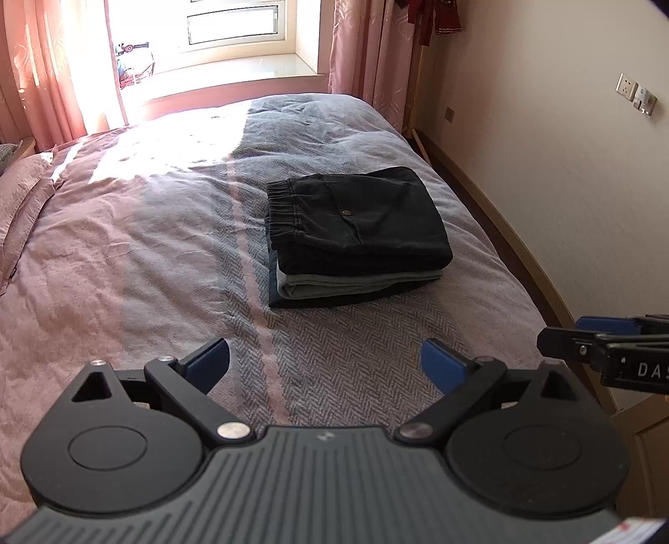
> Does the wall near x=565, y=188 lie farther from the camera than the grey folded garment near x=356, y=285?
yes
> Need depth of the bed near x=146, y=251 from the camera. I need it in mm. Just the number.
611
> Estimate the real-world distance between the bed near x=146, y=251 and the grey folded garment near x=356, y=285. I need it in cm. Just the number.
47
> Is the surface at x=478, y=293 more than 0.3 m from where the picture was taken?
yes
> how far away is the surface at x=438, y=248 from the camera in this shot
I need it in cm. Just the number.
49
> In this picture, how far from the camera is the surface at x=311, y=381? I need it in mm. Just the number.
456
